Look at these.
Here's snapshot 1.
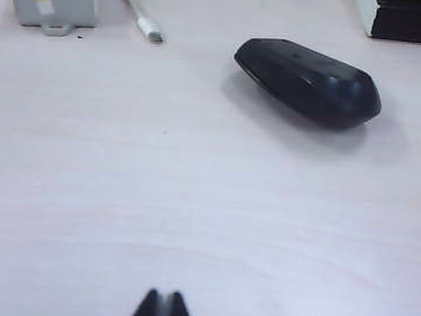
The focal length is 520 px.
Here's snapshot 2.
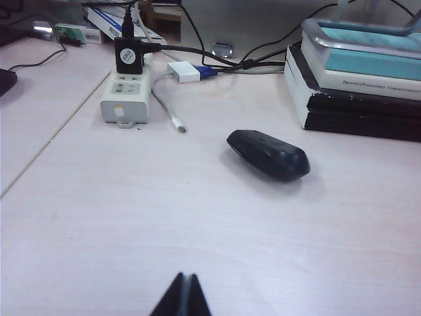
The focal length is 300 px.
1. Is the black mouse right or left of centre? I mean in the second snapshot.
right
